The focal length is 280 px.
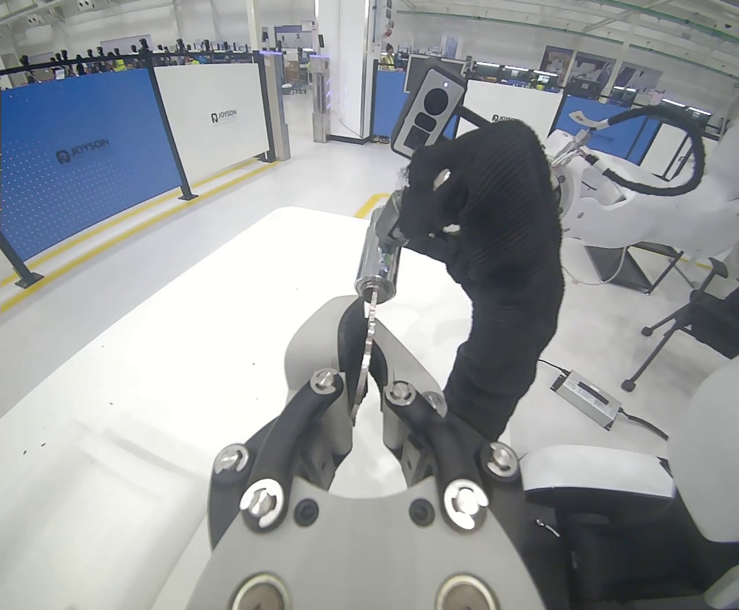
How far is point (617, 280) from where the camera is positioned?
2015mm

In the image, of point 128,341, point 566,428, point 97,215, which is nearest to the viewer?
point 128,341

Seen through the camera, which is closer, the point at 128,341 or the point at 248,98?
the point at 128,341

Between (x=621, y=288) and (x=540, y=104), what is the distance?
114.73 inches

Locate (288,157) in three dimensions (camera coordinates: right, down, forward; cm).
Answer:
(-103.7, -219.4, 370.6)

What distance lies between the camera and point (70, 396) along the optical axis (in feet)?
1.063

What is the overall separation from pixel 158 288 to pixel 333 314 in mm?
2060

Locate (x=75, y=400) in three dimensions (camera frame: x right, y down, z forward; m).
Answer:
(-0.364, 0.103, 0.321)

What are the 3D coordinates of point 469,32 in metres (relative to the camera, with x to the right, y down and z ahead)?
(1.598, -4.361, 3.890)

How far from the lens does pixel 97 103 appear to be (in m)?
1.805

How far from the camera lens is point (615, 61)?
137.51 inches

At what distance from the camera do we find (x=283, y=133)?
11.268 ft

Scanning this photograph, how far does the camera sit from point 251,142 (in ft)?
10.497

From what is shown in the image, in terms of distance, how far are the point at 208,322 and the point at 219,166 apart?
3.328m

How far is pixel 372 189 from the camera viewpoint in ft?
9.971

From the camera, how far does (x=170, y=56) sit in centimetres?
219.4

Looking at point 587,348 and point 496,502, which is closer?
point 496,502

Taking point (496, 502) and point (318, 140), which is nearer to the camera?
point (496, 502)

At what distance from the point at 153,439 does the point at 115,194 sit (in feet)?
9.246

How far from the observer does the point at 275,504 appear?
0.194 ft

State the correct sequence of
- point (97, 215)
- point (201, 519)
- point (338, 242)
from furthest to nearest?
point (97, 215)
point (338, 242)
point (201, 519)

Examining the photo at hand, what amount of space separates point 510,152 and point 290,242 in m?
0.608

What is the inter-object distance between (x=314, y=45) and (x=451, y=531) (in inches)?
212.52
